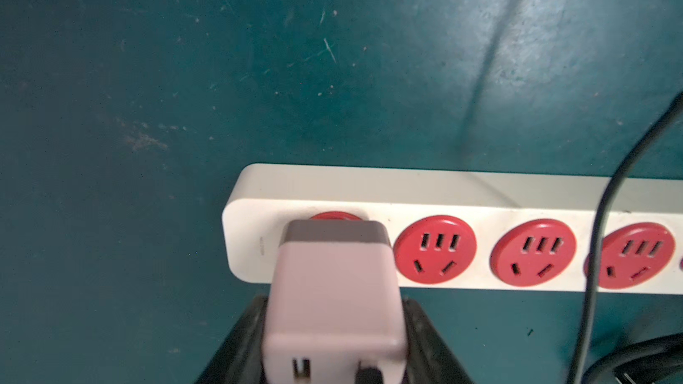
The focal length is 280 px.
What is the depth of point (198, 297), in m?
0.16
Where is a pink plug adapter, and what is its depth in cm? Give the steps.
Location: (333, 316)
Edge pixels: (267, 306), (402, 306)
Apparent size = 402 - 267 = 135 px
Physical size: about 3.8 cm
Distance = focal length * physical size / apparent size = 280 * 3.8 / 135 = 7.9 cm
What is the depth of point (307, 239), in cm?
9.7
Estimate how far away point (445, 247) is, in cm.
11.6
